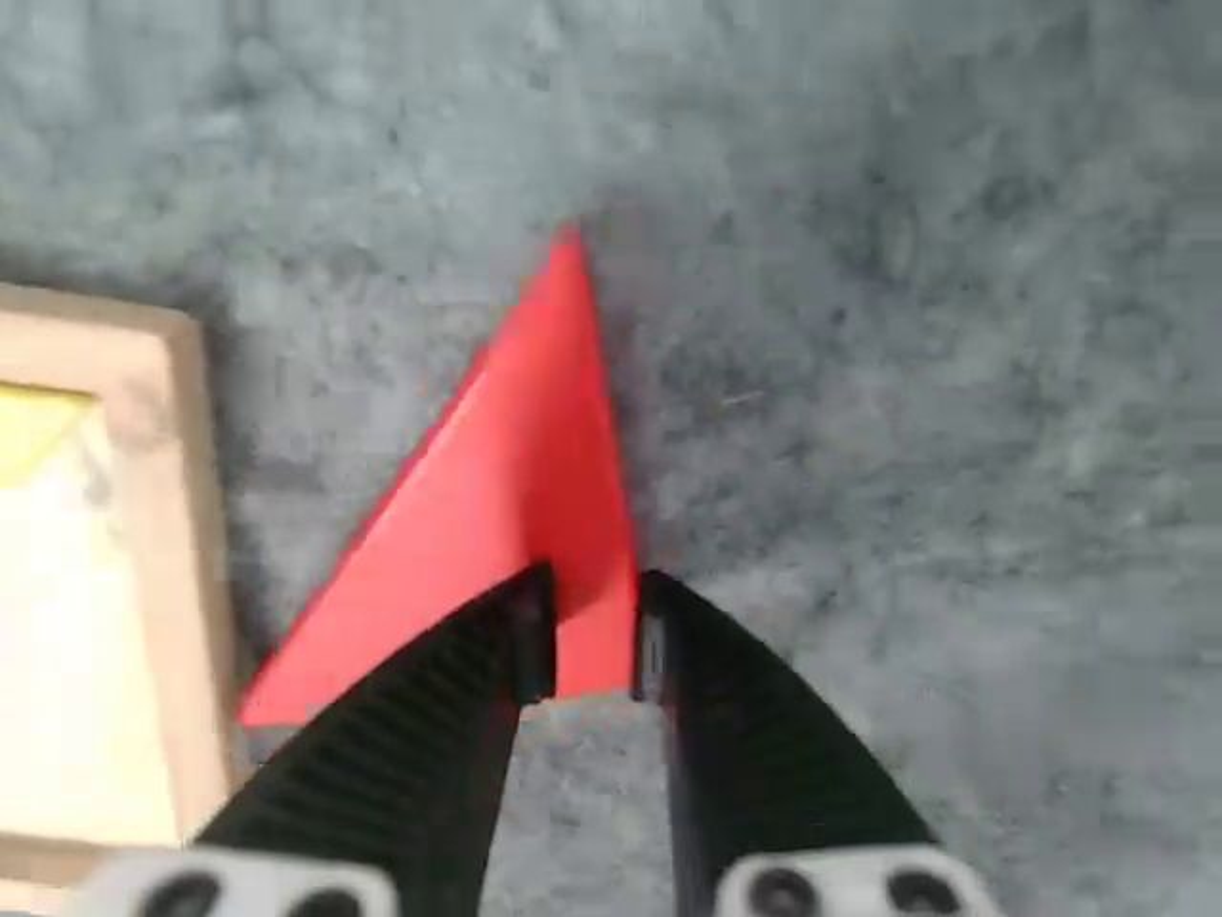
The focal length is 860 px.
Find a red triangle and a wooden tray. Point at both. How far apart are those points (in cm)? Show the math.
Red triangle: at (510, 486), depth ~ 11.4 cm
Wooden tray: at (117, 639), depth ~ 13.1 cm
Offset in the image plane ~ 6.7 cm
Depth offset = 13.1 - 11.4 = 1.7 cm
Distance = sqrt(offset in the image plane**2 + depth offset**2) = sqrt(6.7**2 + 1.7**2) = 6.9 cm
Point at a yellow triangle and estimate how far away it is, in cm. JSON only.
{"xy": [35, 415], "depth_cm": 10.8}
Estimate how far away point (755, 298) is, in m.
0.101
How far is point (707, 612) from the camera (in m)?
0.114
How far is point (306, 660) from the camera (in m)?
0.131
